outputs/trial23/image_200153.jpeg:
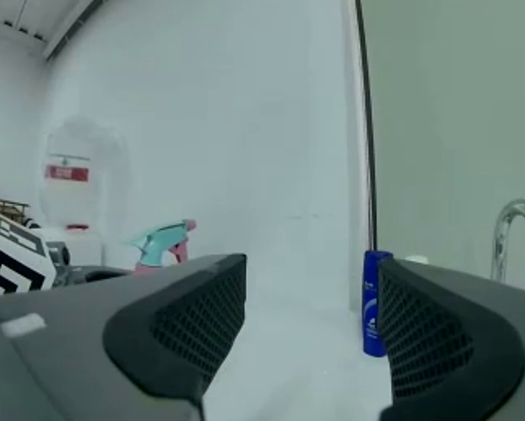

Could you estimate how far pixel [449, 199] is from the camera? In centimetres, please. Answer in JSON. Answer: {"answer_cm": 47.2}
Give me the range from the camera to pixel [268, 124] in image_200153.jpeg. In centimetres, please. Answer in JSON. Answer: {"answer_cm": 57.2}
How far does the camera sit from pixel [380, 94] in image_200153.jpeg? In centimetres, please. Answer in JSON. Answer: {"answer_cm": 54.0}
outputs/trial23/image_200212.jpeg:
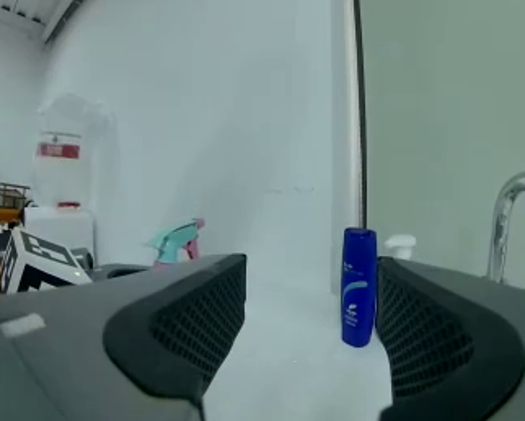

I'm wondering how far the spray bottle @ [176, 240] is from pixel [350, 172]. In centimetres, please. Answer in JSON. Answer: {"answer_cm": 35.1}
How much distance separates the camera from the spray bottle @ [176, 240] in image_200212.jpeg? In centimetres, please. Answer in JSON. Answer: {"answer_cm": 30.5}
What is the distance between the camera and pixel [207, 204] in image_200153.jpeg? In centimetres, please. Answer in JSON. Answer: {"answer_cm": 68.4}
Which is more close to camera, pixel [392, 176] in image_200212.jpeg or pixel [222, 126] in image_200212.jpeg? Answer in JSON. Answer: {"answer": "pixel [392, 176] in image_200212.jpeg"}
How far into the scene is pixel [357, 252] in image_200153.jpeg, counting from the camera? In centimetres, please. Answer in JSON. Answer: {"answer_cm": 49.0}
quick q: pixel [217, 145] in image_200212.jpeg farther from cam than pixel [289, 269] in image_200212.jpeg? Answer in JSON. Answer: {"answer": true}
